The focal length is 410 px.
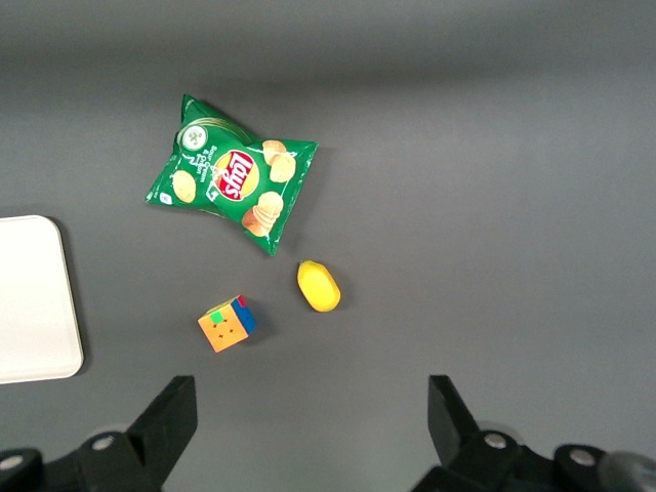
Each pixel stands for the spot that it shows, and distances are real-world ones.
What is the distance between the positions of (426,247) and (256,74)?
34.1 cm

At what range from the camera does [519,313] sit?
2.016ft

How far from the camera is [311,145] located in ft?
1.78

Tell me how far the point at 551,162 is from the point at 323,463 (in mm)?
573

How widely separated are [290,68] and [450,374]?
0.51 metres

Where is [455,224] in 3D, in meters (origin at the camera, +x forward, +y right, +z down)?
(0.591, 0.176, -0.026)

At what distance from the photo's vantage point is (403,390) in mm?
630

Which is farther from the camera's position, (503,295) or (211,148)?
(503,295)

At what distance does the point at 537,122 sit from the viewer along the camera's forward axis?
573 mm

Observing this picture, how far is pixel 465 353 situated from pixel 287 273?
0.977 ft

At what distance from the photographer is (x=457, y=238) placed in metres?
0.59

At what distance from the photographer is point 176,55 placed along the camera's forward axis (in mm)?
553

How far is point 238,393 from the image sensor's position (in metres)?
0.63

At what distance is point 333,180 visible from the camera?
58.1 cm

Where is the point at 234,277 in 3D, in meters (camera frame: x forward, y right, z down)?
(0.599, -0.148, 0.051)

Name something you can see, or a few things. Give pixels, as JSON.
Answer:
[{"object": "tray", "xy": [36, 297]}]

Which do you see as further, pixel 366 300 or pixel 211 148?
pixel 366 300

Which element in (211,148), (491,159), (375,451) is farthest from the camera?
(375,451)
